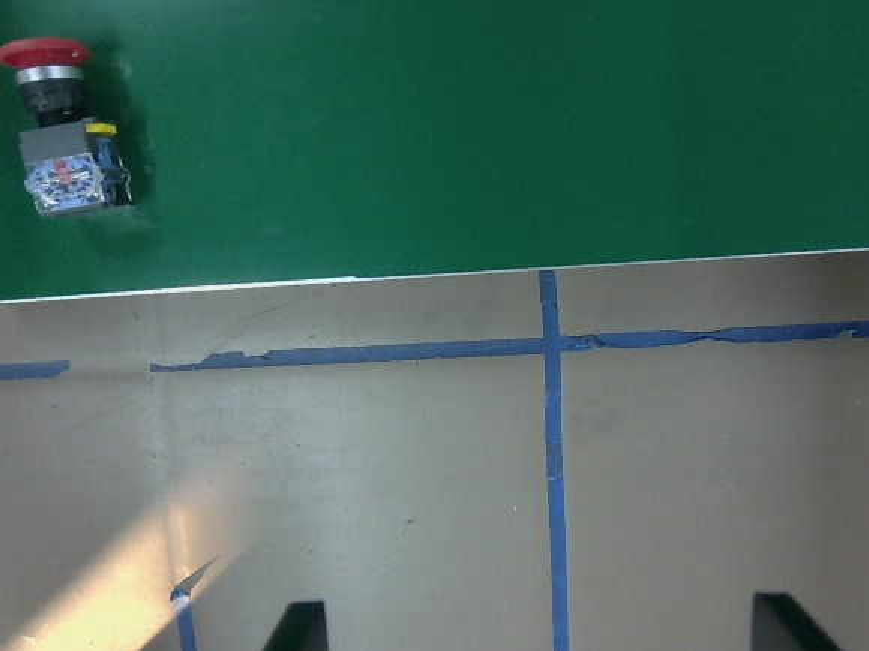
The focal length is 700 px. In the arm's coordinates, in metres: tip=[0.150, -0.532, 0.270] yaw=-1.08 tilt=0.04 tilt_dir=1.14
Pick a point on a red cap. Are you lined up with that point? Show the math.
Red cap: at (38, 51)
Spot straight below the gripper: (515, 418)
Error right in the image ≈ -0.220 m
Error up in the image ≈ 0.193 m
Image right, in the arm's axes = (cos(yaw), sin(yaw)) = (cos(-1.08), sin(-1.08)) = (0.471, -0.882)
Image up, in the arm's axes = (-sin(yaw), cos(yaw)) = (0.882, 0.471)
Move = error right × image right + error up × image up = -0.220 × (0.471, -0.882) + 0.193 × (0.882, 0.471) = (0.067, 0.285) m
New position = tip + move = (0.150, -0.532) + (0.067, 0.285) = (0.217, -0.247) m
Distance to move = √(0.067² + 0.285²) = 0.293 m
Lined up (within 0.02 m)? 0.293 ≥ 0.02, so no
